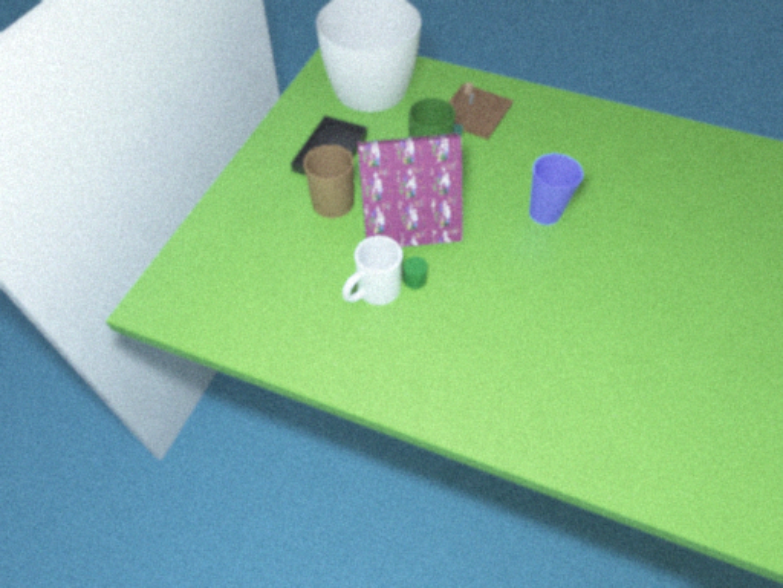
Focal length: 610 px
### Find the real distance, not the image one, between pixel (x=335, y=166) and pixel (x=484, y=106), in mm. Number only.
345

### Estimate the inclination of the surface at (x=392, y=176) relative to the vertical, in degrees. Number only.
31

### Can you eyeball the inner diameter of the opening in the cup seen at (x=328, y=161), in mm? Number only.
74

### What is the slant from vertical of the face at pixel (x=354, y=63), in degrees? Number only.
3

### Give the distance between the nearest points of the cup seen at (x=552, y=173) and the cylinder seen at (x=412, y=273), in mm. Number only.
213

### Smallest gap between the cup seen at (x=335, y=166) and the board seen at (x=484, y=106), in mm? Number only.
244

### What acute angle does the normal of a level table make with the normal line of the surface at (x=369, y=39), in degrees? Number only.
79

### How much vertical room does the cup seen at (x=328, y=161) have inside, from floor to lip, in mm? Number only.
90

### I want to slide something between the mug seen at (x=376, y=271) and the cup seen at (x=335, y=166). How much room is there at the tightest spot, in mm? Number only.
122

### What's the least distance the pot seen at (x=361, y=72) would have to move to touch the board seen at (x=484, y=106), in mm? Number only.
82

